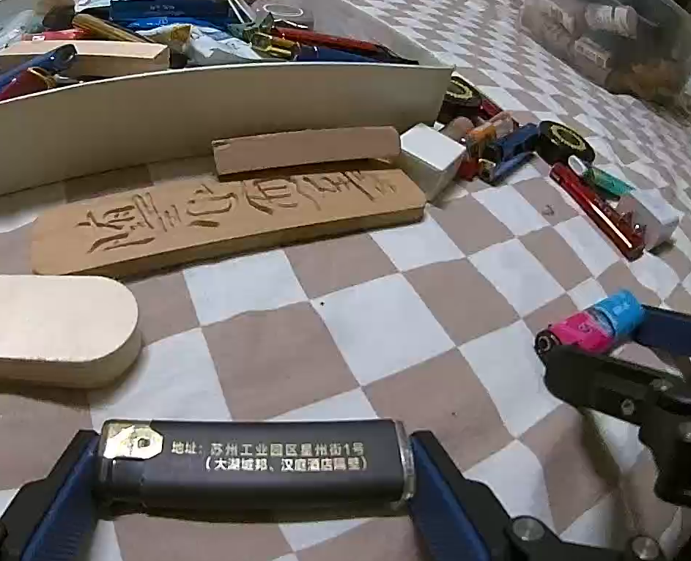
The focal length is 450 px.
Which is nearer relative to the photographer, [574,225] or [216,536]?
[216,536]

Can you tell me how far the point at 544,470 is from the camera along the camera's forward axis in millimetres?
125

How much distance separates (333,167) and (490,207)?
88 millimetres

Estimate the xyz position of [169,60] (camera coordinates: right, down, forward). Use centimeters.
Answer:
(-8.3, -11.4, 19.6)

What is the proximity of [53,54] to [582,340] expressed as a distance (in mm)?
247

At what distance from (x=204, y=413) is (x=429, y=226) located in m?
0.132

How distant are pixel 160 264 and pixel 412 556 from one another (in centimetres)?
12.4

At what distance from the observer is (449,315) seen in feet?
0.539

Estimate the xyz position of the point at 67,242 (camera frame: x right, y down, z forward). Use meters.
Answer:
(-0.098, -0.015, 0.139)

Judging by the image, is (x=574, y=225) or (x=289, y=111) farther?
(x=574, y=225)

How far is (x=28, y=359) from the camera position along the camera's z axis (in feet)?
0.326

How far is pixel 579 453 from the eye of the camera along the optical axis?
5.21 inches

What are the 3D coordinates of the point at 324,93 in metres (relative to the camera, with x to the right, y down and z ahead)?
(-0.007, -0.092, 0.208)

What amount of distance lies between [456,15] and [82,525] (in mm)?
701

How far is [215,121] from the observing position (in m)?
0.192

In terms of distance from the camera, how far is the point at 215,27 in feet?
0.823

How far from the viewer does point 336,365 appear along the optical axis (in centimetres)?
13.7

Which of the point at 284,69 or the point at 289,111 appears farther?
the point at 289,111

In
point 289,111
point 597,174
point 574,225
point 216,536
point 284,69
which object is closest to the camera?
point 216,536

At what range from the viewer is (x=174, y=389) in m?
0.118

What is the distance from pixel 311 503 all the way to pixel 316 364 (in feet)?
0.154

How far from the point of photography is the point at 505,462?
12.4 cm

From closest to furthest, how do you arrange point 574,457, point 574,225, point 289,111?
point 574,457 → point 289,111 → point 574,225
